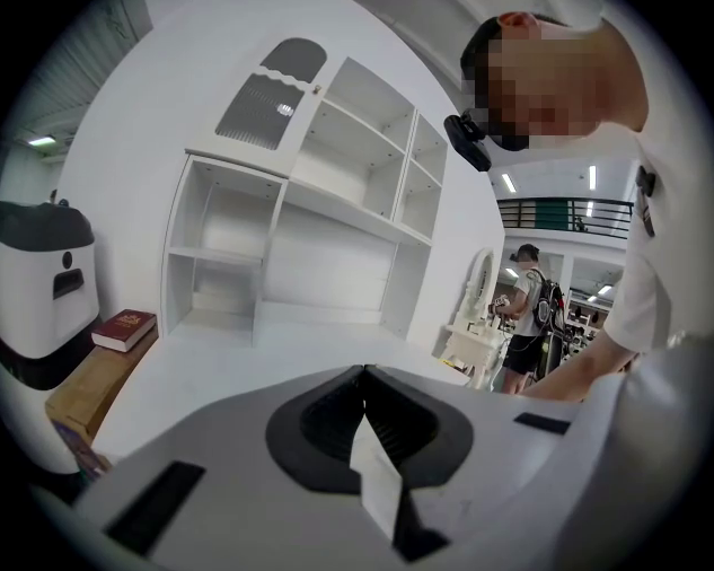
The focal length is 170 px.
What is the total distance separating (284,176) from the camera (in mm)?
397

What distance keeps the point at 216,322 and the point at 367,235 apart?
785 millimetres

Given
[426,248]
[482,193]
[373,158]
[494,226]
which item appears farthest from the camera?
[494,226]

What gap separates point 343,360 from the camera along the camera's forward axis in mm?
530

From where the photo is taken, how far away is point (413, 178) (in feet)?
2.451

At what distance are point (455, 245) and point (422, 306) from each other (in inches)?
23.04

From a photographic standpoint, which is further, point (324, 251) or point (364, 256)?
point (364, 256)

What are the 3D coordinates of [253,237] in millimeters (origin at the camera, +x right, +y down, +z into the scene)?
(-417, -191, 607)

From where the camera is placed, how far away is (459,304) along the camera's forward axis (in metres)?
1.503

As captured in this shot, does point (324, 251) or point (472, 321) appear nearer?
point (324, 251)

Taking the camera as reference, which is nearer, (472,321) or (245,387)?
(245,387)

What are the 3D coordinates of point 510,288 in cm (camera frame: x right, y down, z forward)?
(516.3, 11.3, 454.3)

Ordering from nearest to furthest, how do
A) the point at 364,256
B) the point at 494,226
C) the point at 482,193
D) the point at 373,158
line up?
the point at 373,158 < the point at 364,256 < the point at 482,193 < the point at 494,226

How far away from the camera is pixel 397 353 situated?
67.6 cm

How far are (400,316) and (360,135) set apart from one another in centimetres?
87.0

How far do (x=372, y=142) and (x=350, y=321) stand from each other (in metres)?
0.849

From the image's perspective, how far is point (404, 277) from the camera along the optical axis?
91.5 cm

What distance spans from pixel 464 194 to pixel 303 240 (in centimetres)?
137.4

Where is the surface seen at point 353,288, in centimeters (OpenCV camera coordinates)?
(-1.8, 1.5, 91.4)

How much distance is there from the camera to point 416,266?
851 millimetres

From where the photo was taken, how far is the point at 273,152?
1.166 feet

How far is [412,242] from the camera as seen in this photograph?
0.821m

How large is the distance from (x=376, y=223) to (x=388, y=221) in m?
0.070
